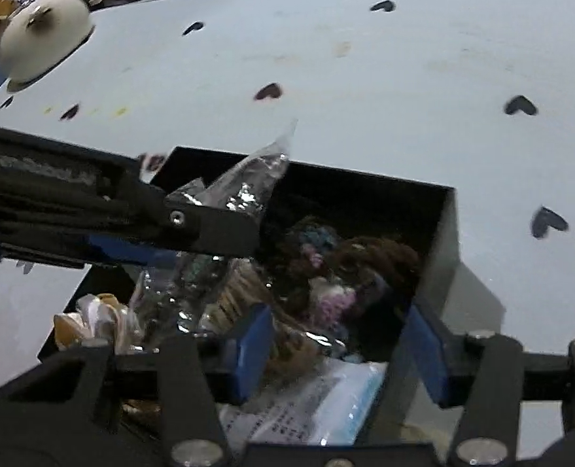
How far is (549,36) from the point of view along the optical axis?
0.389 meters

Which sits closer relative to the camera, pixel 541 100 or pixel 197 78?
pixel 541 100

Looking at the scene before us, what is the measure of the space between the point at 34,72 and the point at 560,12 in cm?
76.1

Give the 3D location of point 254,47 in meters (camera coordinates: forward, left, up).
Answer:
(0.527, 0.041, 0.211)

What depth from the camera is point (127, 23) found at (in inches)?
27.87

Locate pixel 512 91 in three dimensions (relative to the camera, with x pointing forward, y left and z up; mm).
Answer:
(363, -187, 118)

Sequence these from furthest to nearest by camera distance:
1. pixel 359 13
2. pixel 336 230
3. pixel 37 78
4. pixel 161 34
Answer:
1. pixel 37 78
2. pixel 161 34
3. pixel 359 13
4. pixel 336 230

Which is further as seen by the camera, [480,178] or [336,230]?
[480,178]

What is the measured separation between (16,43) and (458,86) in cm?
67.0

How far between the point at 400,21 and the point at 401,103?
0.454 feet

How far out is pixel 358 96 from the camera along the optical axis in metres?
0.419

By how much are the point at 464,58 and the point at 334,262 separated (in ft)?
0.885

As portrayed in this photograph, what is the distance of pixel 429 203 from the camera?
0.252 m

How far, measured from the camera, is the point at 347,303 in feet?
0.767

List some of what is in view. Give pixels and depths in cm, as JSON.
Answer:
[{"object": "white cat-shaped ceramic", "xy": [42, 40], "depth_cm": 66.9}, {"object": "black box", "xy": [438, 237], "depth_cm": 22.8}]

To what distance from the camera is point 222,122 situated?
1.506 feet

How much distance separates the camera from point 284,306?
0.262m

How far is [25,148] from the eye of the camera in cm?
11.7
